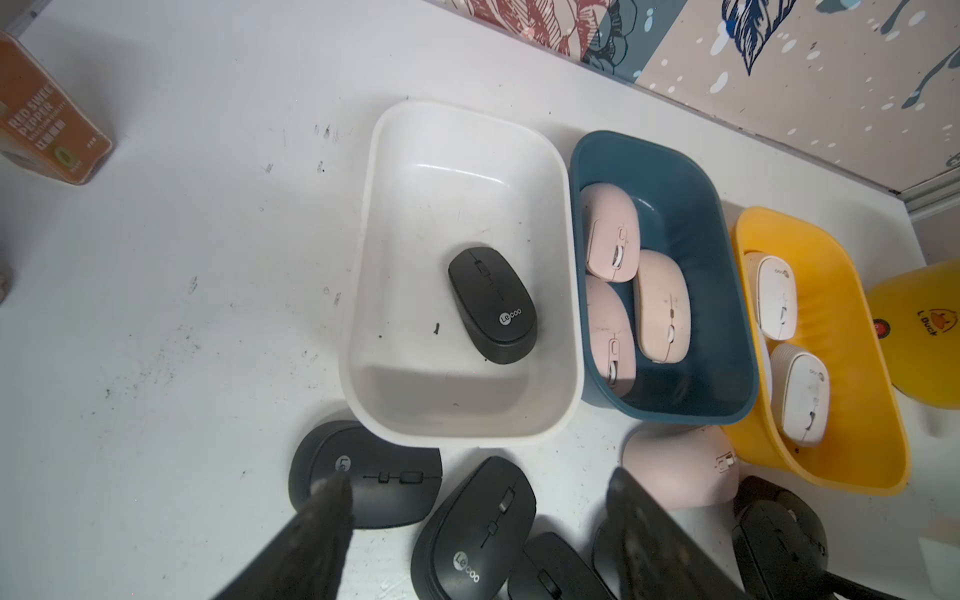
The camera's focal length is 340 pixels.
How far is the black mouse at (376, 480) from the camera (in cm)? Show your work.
Physical size ~ 9.6 cm
Endpoints: (294, 455), (435, 499)
Apparent size = sqrt((435 - 294)**2 + (499 - 455)**2) = 148 px
Distance from the camera = focal length * physical size / apparent size = 340 * 9.6 / 148 = 22.1 cm
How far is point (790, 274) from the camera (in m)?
0.383
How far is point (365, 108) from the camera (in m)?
0.335
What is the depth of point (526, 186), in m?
0.335
